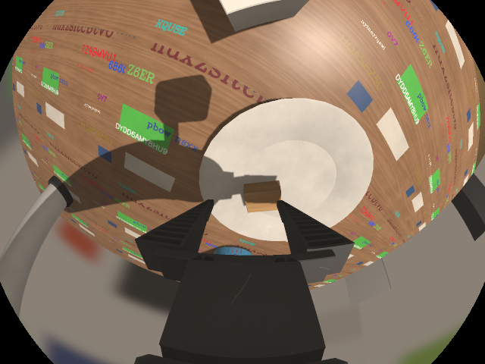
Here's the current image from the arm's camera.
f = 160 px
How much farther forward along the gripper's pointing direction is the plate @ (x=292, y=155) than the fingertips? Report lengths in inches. Roughly 0.4 in ahead of the tips.
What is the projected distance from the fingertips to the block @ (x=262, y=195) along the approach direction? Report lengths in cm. That'd be 0.9 cm.
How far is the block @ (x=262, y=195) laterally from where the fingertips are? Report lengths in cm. 1.7 cm right, approximately.
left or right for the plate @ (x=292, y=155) The plate @ (x=292, y=155)? right.
